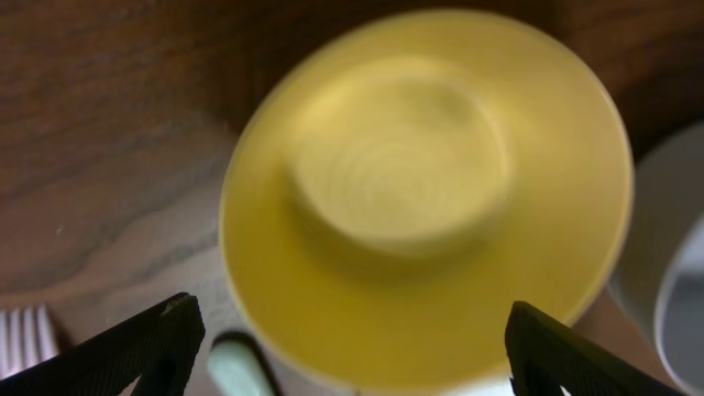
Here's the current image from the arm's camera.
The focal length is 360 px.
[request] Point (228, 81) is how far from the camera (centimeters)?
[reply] 12.6cm
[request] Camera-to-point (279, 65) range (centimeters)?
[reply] 12.6cm
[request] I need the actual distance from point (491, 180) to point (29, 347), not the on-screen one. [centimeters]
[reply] 21.0cm
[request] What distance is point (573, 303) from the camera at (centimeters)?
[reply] 11.3cm
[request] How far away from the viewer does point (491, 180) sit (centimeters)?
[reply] 14.7cm
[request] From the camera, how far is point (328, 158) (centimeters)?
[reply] 13.8cm
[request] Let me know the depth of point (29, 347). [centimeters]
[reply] 15.4cm
